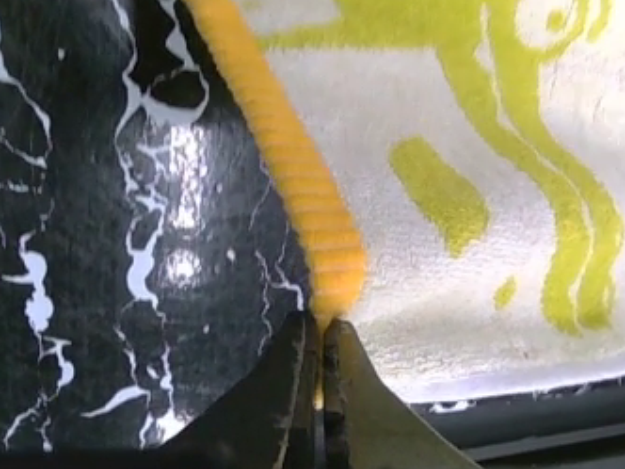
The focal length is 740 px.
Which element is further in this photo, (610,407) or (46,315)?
(610,407)

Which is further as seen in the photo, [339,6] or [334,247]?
[339,6]

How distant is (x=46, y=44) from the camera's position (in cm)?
20.7

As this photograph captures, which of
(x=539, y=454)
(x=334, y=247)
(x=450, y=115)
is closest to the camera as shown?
(x=334, y=247)

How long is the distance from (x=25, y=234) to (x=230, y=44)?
92 mm

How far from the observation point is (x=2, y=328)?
0.785 feet

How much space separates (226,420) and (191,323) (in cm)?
17.7

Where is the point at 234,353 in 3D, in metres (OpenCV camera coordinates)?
(-0.029, 0.044, 0.273)

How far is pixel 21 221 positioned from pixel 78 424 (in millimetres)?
82

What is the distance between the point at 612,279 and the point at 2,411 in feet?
0.75

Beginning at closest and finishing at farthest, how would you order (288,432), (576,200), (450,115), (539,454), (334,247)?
(288,432)
(334,247)
(450,115)
(576,200)
(539,454)

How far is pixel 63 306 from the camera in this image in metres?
0.24

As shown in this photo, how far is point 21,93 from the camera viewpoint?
0.21 m

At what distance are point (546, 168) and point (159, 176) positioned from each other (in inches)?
5.41

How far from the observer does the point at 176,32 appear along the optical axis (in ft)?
0.71

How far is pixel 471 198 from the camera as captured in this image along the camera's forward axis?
0.25 m

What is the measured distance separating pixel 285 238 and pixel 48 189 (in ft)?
0.26

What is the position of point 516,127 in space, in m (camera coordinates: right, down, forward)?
(0.073, -0.038, 0.261)

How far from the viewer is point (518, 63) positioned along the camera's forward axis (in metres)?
0.26

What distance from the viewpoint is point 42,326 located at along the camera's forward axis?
0.24 m

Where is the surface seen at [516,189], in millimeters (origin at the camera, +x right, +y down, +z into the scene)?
(72, -16, 256)

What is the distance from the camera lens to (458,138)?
9.83 inches
